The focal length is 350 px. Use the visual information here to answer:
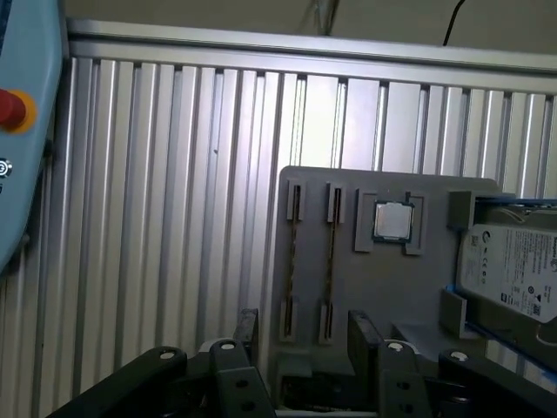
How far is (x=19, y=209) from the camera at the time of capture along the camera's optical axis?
0.973 ft

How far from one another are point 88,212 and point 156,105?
0.409 feet

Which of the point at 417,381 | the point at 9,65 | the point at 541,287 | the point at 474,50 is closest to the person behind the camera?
the point at 417,381

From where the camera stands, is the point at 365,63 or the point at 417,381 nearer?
the point at 417,381

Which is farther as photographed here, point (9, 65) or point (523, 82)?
point (523, 82)

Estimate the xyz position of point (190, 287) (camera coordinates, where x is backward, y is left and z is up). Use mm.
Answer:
(-334, 86, -73)

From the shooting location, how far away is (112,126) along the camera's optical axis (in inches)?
13.01

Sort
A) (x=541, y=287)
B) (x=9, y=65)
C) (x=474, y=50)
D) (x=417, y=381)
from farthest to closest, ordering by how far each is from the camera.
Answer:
(x=474, y=50), (x=9, y=65), (x=541, y=287), (x=417, y=381)

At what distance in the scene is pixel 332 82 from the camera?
32.7cm

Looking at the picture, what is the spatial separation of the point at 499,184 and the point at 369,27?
0.644 ft

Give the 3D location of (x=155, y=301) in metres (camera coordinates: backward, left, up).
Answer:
(-0.335, 0.121, -0.087)

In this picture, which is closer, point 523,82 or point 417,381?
point 417,381

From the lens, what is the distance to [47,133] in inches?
12.03

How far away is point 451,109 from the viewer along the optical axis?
1.066 feet

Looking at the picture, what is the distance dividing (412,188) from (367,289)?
0.103 m

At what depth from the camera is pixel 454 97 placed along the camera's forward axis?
325 mm

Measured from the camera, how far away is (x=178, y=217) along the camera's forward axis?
0.332m

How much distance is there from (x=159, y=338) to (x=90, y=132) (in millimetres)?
211

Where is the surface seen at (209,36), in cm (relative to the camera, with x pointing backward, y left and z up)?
(-32.4, 6.6, 16.8)

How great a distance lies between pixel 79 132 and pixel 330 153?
243mm

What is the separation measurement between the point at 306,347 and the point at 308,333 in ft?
0.048

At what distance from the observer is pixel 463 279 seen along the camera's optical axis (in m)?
0.307

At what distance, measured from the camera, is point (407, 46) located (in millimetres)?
323
